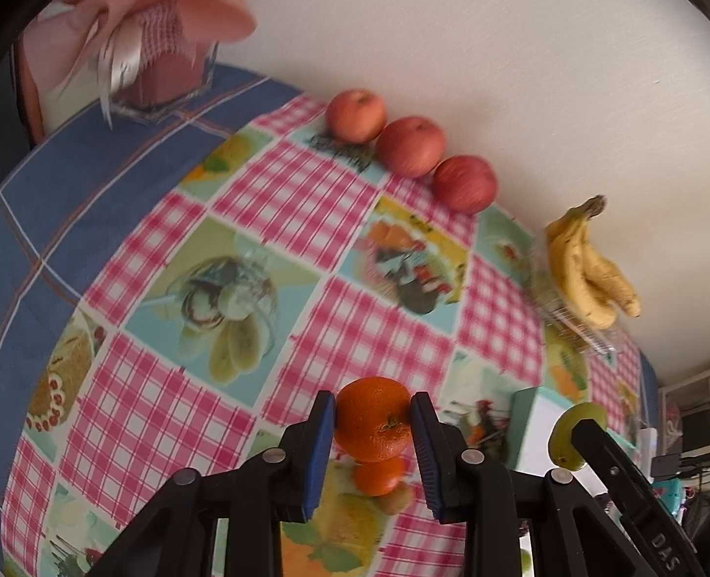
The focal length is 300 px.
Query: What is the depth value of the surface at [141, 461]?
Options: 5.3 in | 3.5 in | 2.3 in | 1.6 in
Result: 5.3 in
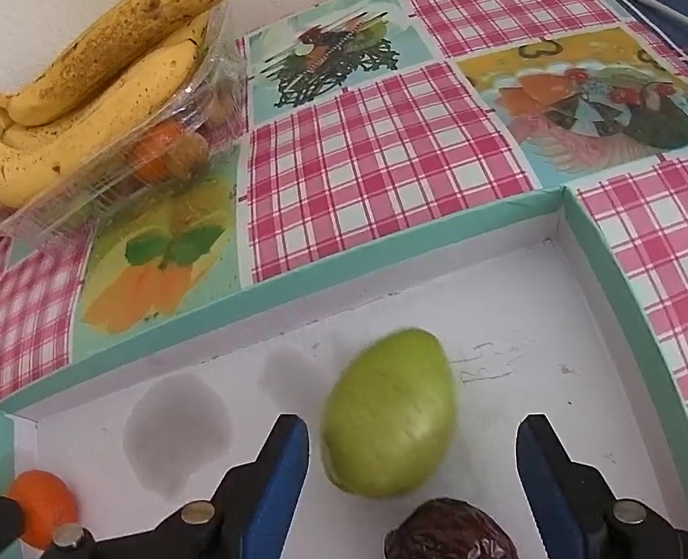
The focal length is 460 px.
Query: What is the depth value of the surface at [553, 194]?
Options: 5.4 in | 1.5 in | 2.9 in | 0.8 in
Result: 5.4 in
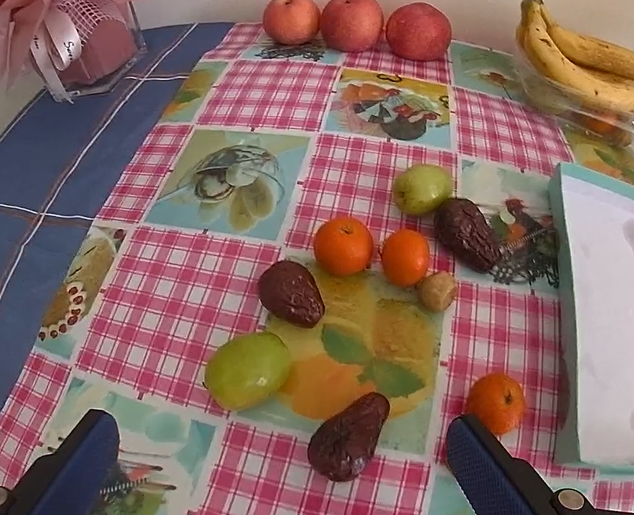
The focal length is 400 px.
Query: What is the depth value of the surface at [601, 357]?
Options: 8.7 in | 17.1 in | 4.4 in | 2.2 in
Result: 8.7 in
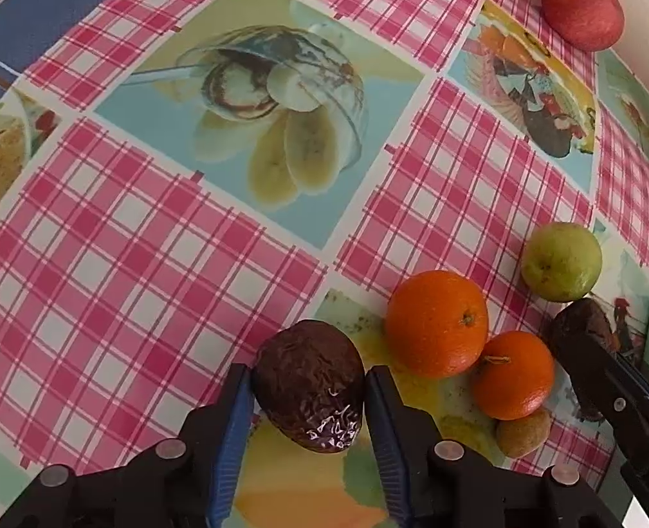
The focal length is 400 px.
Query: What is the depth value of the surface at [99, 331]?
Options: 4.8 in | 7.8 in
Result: 4.8 in
